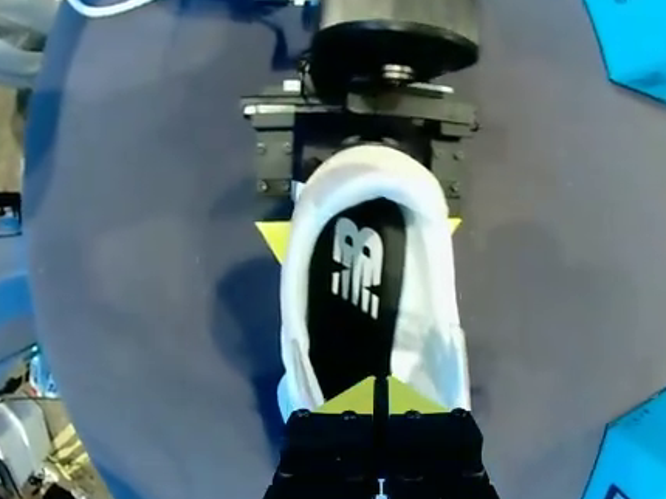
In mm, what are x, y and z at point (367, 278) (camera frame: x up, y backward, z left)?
(-17, -194, -21)

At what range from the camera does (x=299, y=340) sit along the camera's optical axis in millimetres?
143

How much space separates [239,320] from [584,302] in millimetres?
307

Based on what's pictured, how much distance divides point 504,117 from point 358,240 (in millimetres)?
165

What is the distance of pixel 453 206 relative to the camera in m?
0.186

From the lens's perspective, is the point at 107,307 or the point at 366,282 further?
the point at 107,307

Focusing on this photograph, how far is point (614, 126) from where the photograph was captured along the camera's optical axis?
222 mm

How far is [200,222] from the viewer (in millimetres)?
232

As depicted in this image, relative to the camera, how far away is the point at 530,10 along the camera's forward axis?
0.701 feet

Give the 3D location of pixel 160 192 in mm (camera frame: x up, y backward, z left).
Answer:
(45, -231, 138)

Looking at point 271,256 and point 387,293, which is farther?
point 271,256

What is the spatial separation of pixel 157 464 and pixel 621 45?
649mm

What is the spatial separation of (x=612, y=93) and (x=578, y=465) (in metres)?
0.450

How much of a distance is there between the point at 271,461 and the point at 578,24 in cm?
54.3

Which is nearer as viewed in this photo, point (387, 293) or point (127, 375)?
point (387, 293)

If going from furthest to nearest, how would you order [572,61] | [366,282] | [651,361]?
1. [651,361]
2. [572,61]
3. [366,282]

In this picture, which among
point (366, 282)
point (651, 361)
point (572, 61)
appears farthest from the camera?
point (651, 361)

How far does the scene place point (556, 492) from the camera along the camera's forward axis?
0.258m

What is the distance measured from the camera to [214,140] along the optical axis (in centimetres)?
22.8

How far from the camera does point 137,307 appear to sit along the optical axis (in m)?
0.238

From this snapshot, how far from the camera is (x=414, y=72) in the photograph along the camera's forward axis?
0.380ft

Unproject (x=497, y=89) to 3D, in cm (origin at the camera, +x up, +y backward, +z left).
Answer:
(13.6, -22.3, -13.2)

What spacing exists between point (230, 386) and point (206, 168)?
6.77 inches
